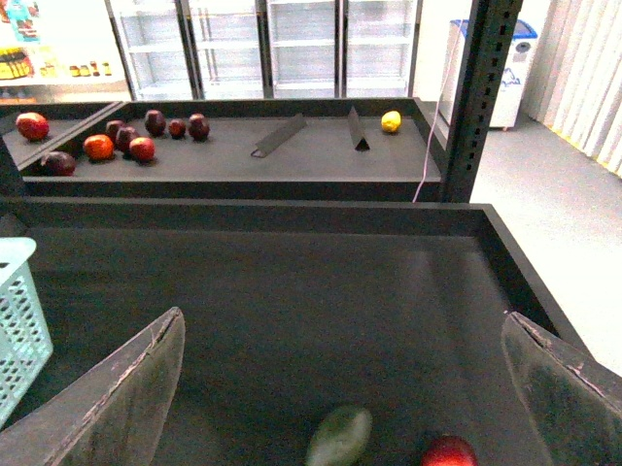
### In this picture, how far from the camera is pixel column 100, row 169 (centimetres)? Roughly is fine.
117 cm.

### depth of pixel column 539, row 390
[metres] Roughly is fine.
It's roughly 0.09 m from the lens.

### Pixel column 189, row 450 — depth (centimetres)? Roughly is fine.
Looks like 47 cm.

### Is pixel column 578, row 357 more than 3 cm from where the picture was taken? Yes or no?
yes

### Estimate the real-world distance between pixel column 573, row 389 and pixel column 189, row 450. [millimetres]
Around 494 mm.

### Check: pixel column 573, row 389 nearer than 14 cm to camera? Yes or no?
yes

